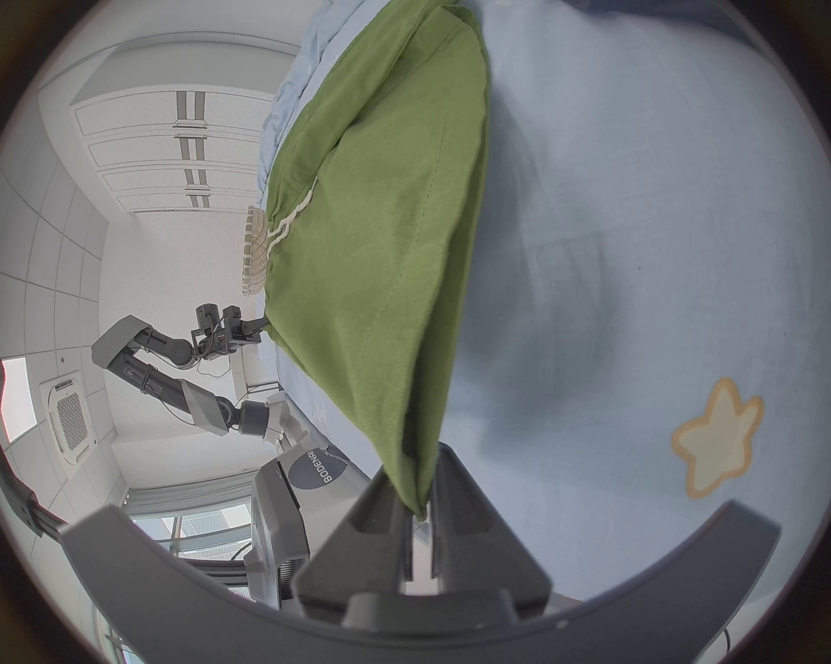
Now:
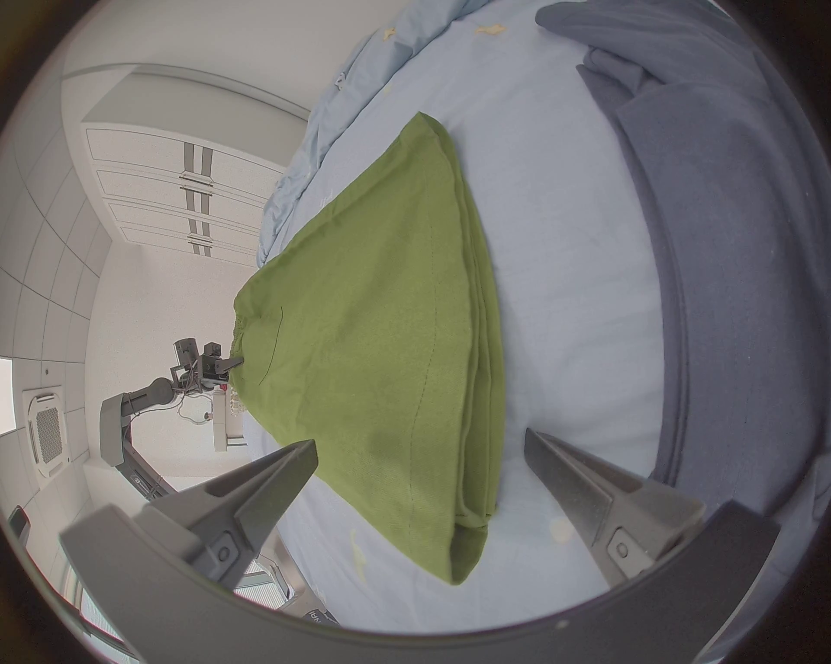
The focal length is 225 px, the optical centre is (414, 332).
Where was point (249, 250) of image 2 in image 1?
[249, 191]
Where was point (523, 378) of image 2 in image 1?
moved
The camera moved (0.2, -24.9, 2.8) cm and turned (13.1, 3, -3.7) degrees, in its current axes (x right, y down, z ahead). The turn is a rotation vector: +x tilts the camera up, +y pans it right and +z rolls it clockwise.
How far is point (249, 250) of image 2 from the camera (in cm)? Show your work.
Same point in image 1: (249, 191)
Lens distortion: too large to triangulate
Depth ~ 173.3 cm
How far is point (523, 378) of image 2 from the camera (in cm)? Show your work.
Same point in image 1: it moved, so can't triangulate
Depth ~ 8.3 cm
